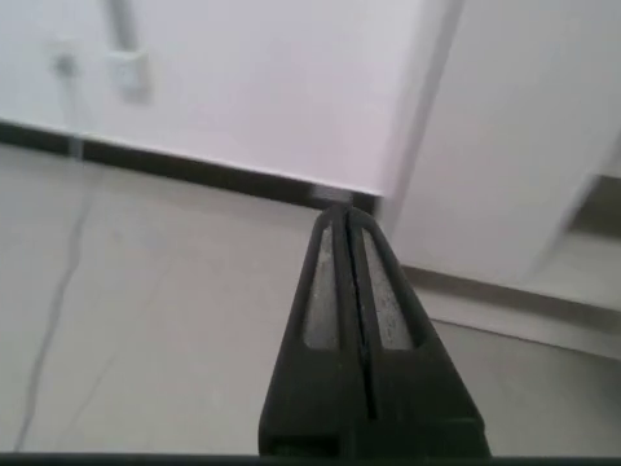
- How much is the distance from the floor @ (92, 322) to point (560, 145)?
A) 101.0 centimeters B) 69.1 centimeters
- B
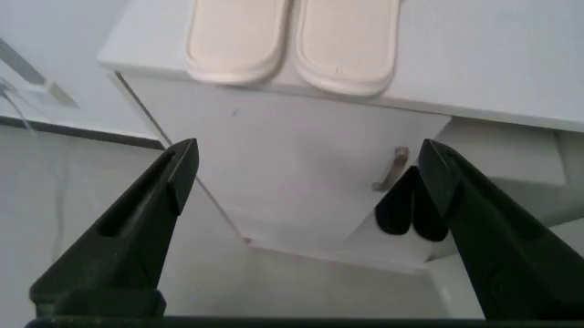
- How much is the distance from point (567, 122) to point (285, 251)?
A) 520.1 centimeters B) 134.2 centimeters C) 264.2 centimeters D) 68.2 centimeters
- D
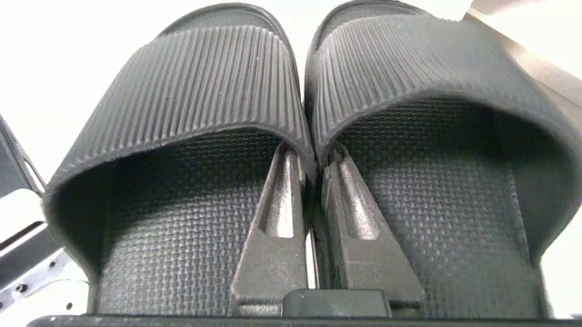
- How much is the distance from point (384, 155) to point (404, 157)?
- 0.9 centimeters.
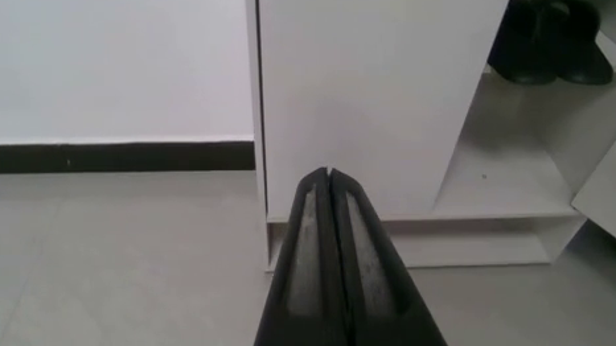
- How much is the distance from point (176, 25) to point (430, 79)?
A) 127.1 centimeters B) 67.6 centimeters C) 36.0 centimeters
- C
